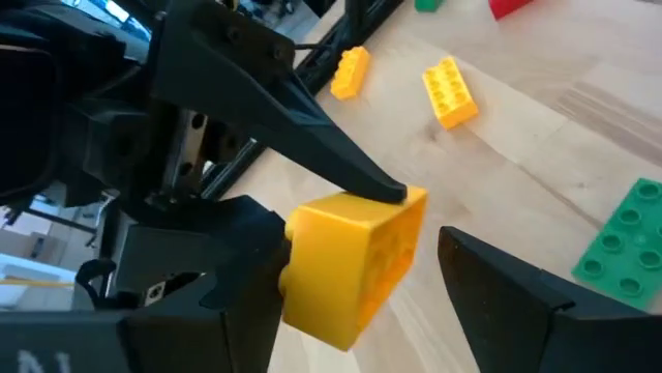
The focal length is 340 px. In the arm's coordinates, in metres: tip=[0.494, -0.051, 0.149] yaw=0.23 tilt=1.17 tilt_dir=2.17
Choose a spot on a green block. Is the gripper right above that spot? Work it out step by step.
Green block: at (619, 265)
Spot straight below the gripper: (514, 343)
Gap right in the image ≈ 0.064 m
Gap up in the image ≈ 0.021 m
Image right, in the arm's axes = (cos(yaw), sin(yaw)) = (cos(0.23), sin(0.23)) = (0.974, 0.228)
Image up, in the arm's axes = (-sin(yaw), cos(yaw)) = (-0.228, 0.974)
Move = gap right * image right + gap up * image up = 0.064 * (0.974, 0.228) + 0.021 * (-0.228, 0.974) = (0.058, 0.035) m
Goal = tip + move = (0.494, -0.051) + (0.058, 0.035) = (0.552, -0.016) m
Distance to move = sqrt(0.058^2 + 0.035^2) = 0.068 m
Lined up (within 0.02 m)? 0.068 >= 0.02, so no
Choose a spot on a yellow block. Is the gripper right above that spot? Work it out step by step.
Yellow block: at (353, 233)
Spot straight below the gripper: (514, 343)
Gap right in the image ≈ 0.015 m (measured parallel to the ground, though from here the point appears left of the landing spot)
Gap up in the image ≈ -0.014 m (measured parallel to the ground, though from here the point appears above the landing spot)
Image right, in the arm's axes = (cos(yaw), sin(yaw)) = (cos(0.23), sin(0.23)) = (0.974, 0.228)
Image up, in the arm's axes = (-sin(yaw), cos(yaw)) = (-0.228, 0.974)
Move = gap right * image right + gap up * image up = 0.015 * (0.974, 0.228) + (-0.014) * (-0.228, 0.974) = (0.018, -0.010) m
Goal = tip + move = (0.494, -0.051) + (0.018, -0.010) = (0.512, -0.061) m
Distance to move = sqrt(0.018^2 + (-0.010)^2) = 0.021 m
Lined up (within 0.02 m)? 0.021 >= 0.02, so no
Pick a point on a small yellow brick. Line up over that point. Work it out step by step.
Small yellow brick: at (353, 66)
Spot straight below the gripper: (514, 343)
Gap right in the image ≈ -0.074 m
Gap up in the image ≈ 0.330 m
Image right, in the arm's axes = (cos(yaw), sin(yaw)) = (cos(0.23), sin(0.23)) = (0.974, 0.228)
Image up, in the arm's axes = (-sin(yaw), cos(yaw)) = (-0.228, 0.974)
Move = gap right * image right + gap up * image up = -0.074 * (0.974, 0.228) + 0.330 * (-0.228, 0.974) = (-0.147, 0.305) m
Goal = tip + move = (0.494, -0.051) + (-0.147, 0.305) = (0.347, 0.254) m
Distance to move = sqrt((-0.147)^2 + 0.305^2) = 0.339 m
Already lined up (within 0.02 m)? 0.339 >= 0.02, so no
